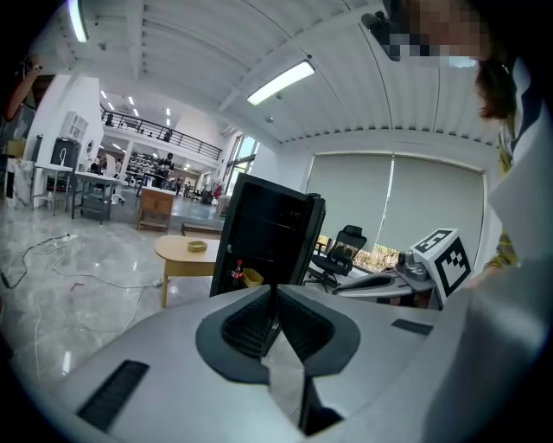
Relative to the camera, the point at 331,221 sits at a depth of 2.45 meters.
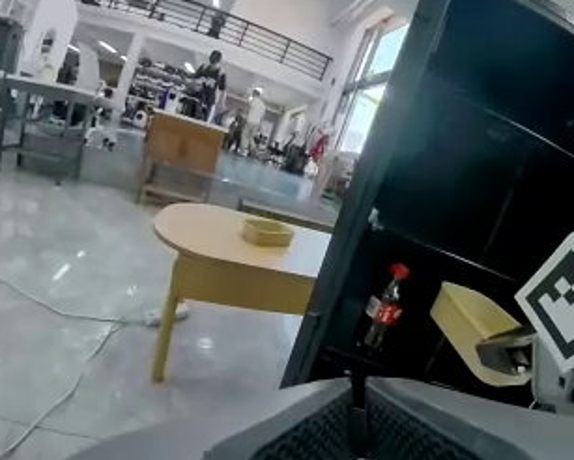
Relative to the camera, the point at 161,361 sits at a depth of 0.81 meters.
